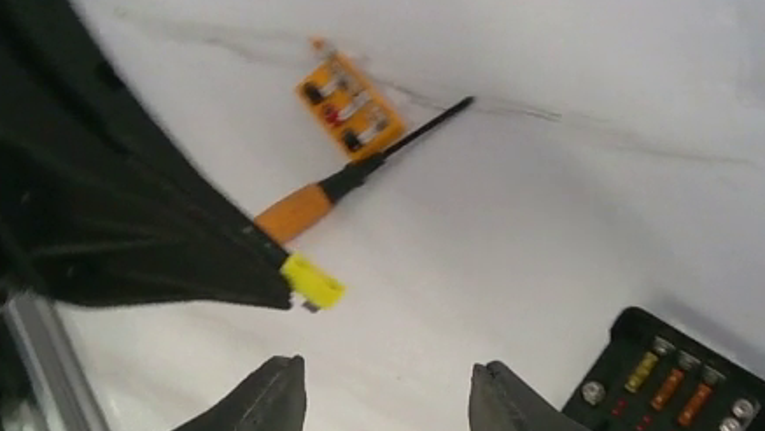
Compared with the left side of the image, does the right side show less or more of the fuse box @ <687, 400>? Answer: more
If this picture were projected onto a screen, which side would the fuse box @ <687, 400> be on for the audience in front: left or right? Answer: right
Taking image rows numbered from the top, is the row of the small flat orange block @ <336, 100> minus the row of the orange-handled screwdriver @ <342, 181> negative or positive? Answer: negative
